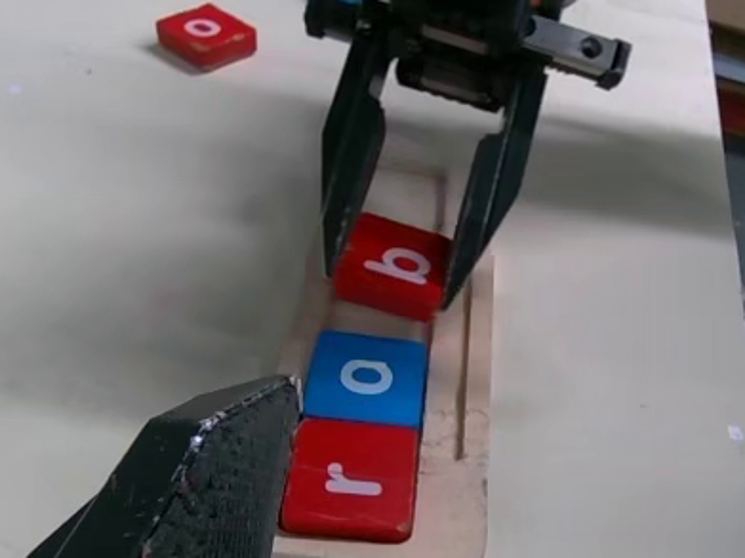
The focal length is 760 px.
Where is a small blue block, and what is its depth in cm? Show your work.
Position in the image: (366, 379)
Opposite edges: (308, 372), (424, 385)
Apparent span = √((424 − 308)² + (385 − 372)²) = 117 px
Actual span ≈ 3.2 cm
Distance = focal length × actual span / apparent span = 760 × 3.2 / 117 = 20.8 cm
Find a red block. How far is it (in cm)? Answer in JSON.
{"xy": [349, 490], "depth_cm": 18.5}
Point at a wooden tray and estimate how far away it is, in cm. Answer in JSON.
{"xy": [442, 551], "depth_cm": 18.4}
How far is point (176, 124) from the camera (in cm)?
28.3
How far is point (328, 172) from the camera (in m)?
0.210
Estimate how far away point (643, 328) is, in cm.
25.7
